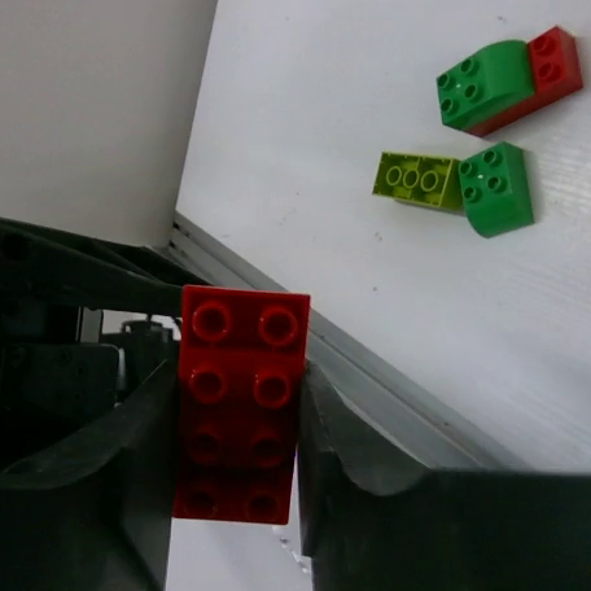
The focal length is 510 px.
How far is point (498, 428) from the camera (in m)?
0.309
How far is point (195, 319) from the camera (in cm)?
12.9
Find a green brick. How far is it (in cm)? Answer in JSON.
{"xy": [491, 81], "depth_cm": 27.8}
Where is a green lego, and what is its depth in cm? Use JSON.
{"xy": [420, 180], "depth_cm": 33.9}
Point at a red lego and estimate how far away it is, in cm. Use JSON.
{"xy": [552, 52], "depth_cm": 26.8}
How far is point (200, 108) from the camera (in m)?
0.670
